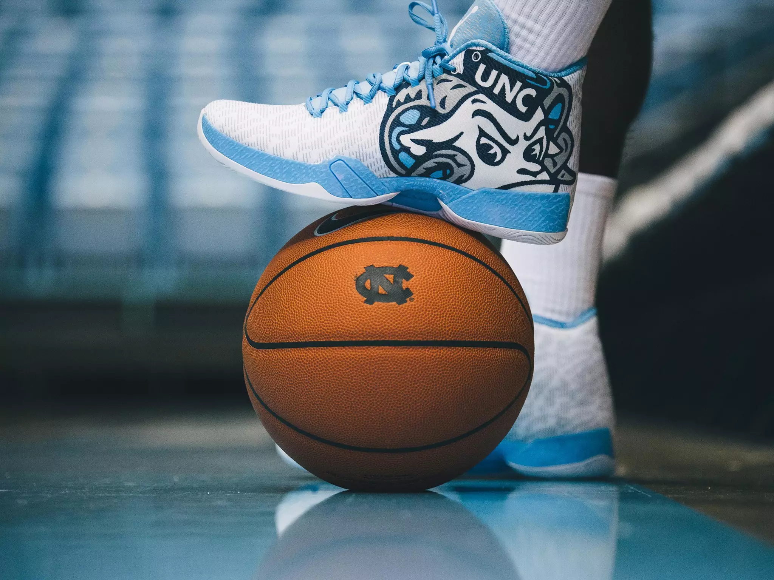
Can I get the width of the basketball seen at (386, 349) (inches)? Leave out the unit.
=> 9.3
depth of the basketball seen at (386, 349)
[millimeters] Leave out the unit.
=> 1028
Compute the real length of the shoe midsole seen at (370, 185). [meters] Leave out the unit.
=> 0.317
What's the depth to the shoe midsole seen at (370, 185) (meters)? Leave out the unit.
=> 1.093
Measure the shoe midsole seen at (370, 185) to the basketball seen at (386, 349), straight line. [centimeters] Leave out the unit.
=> 15.2
